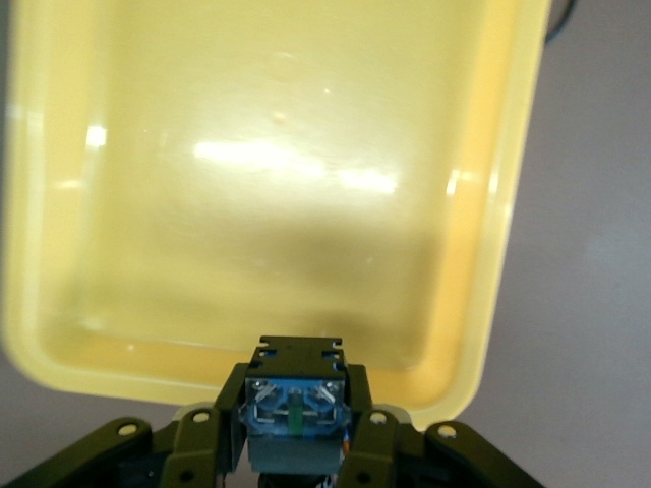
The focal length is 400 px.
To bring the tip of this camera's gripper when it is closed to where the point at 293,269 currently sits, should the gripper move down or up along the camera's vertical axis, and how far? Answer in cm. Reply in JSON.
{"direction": "up", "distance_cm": 4.5}

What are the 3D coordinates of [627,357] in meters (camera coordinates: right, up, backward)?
(0.194, -0.073, -0.253)

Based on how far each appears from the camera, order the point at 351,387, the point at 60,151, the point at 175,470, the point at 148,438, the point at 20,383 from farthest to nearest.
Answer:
the point at 20,383 > the point at 60,151 > the point at 351,387 > the point at 148,438 > the point at 175,470

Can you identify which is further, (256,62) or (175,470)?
(256,62)

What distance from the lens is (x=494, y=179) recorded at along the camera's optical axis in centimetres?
21.3

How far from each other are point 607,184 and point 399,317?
0.500 feet

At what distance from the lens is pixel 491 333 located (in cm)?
24.9

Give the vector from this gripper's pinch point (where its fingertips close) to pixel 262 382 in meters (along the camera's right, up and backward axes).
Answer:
(-0.011, 0.014, 0.034)

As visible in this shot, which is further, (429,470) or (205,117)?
(205,117)

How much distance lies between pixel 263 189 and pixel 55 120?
0.384 ft

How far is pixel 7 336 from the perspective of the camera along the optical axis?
21.5 centimetres

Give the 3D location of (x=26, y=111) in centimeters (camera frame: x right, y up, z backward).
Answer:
(-15.7, 7.0, -20.3)

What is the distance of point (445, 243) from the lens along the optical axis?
23.4 centimetres

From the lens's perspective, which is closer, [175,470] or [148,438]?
[175,470]

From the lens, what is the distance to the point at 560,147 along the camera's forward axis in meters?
0.237

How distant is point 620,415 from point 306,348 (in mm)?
238

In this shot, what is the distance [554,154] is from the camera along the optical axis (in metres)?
0.237

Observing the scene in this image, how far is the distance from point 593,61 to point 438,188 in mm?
119

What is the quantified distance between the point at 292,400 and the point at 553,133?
0.713ft

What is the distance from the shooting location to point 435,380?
234 mm

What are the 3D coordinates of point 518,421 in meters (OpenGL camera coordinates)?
(0.124, -0.115, -0.256)

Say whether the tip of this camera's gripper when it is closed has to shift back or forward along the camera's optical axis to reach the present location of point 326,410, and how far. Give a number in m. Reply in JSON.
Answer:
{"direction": "back", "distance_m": 0.033}

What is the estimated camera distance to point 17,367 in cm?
24.3

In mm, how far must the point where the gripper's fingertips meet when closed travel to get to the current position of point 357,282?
90

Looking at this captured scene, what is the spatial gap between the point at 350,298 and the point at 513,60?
160 mm

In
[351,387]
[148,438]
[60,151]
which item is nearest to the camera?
[148,438]

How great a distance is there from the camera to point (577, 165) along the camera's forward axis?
0.238m
